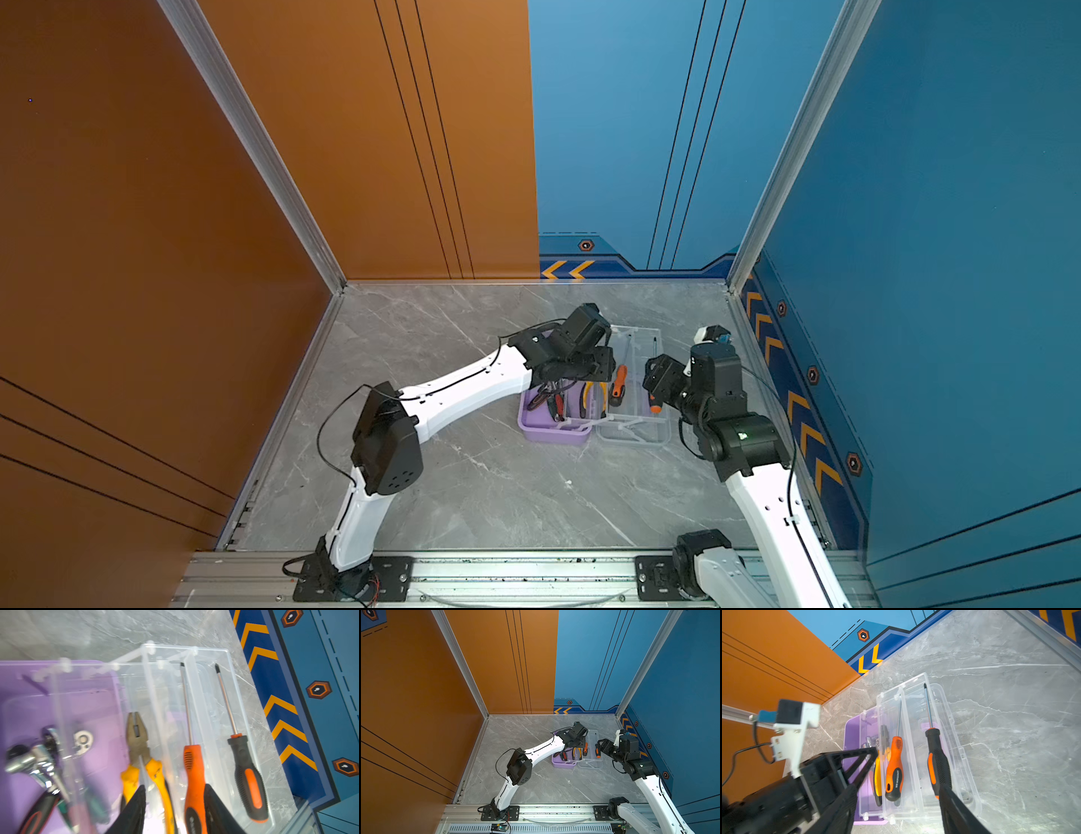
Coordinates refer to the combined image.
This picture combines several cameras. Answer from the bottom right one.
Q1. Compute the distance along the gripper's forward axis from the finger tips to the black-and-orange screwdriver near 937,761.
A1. The black-and-orange screwdriver near 937,761: 7.6 cm.

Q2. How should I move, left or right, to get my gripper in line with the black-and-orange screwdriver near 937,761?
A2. right

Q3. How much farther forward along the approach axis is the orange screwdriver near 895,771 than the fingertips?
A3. About 9.3 cm along the axis.

